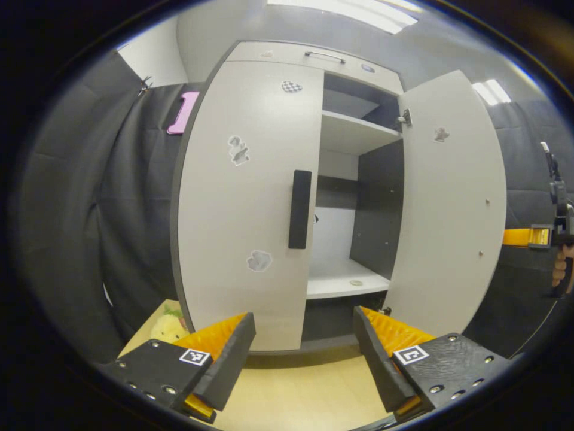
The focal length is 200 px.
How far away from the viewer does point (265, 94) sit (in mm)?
326

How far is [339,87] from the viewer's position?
42.3cm

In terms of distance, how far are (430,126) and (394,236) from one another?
0.339 m

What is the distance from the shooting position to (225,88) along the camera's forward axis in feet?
1.015

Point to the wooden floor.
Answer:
(303,389)

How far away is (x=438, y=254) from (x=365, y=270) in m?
0.287

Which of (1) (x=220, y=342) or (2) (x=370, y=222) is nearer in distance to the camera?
(1) (x=220, y=342)

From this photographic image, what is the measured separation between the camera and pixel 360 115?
22.32 inches

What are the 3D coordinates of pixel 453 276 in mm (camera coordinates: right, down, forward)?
(312, 132, 240)

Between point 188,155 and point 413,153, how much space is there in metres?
0.497

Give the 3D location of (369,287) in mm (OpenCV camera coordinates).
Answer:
(197, 198, 404)

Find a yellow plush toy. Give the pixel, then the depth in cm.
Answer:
(168, 328), 36.9 cm

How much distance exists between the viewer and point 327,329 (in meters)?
0.481

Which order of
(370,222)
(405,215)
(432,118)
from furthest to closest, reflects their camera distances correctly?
(370,222) > (405,215) > (432,118)

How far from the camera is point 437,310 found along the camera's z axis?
0.834ft

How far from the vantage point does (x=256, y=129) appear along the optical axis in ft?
1.082

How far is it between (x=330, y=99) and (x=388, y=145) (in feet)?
0.831

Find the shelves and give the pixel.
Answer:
(348, 134)

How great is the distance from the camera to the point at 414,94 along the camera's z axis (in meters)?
0.309

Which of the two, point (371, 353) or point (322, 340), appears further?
point (322, 340)
